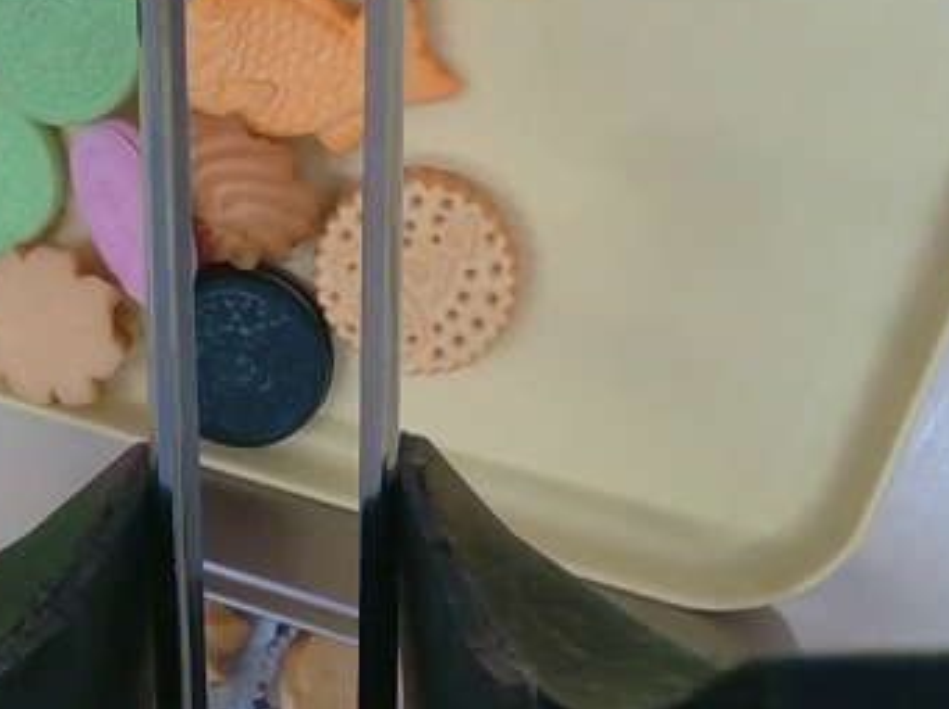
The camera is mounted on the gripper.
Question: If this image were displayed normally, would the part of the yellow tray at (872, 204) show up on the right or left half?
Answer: Right.

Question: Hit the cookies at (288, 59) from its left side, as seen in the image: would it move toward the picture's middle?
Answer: Yes.

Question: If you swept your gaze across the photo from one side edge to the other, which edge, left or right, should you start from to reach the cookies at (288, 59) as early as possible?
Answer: Left.

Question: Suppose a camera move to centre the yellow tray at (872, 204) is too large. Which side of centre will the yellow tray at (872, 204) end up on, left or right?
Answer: Left.

